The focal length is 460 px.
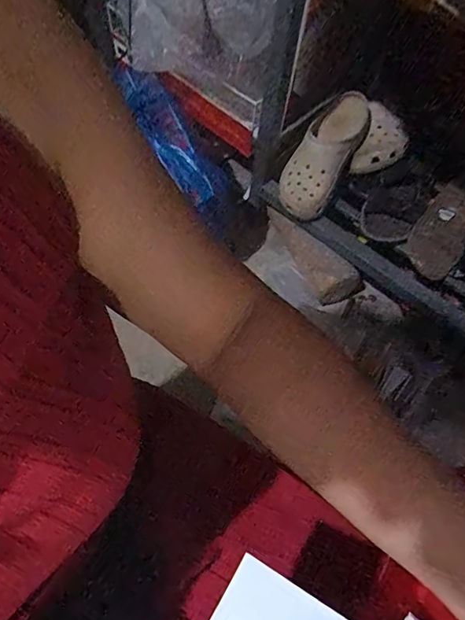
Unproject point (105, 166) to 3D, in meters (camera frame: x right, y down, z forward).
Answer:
(-0.066, -0.074, 0.243)

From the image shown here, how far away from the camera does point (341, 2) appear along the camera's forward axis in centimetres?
81.6

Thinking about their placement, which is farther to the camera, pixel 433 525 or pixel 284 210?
pixel 284 210

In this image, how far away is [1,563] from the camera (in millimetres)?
169

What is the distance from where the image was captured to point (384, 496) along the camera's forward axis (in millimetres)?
246

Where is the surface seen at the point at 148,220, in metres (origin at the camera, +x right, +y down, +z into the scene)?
(-0.049, -0.051, 0.269)

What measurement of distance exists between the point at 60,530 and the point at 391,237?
823 mm

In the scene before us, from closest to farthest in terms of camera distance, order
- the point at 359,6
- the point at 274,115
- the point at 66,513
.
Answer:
the point at 66,513
the point at 359,6
the point at 274,115

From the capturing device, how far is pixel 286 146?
911 millimetres

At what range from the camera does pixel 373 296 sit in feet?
3.143

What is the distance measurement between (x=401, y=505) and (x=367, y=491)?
0.061 feet

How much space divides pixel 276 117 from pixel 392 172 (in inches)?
9.32

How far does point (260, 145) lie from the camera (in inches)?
37.44

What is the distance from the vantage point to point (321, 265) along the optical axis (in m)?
0.978

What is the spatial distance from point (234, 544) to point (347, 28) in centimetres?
88.6

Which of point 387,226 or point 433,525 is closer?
point 433,525

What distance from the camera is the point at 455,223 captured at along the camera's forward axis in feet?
2.757

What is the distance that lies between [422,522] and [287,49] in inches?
30.08

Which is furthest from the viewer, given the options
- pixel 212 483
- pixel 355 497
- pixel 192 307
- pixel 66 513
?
pixel 212 483

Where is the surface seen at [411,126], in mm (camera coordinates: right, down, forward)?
(320, -328, 888)

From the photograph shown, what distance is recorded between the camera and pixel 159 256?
28.4 cm

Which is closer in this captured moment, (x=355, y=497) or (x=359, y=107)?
(x=355, y=497)

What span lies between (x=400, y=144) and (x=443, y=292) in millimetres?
301
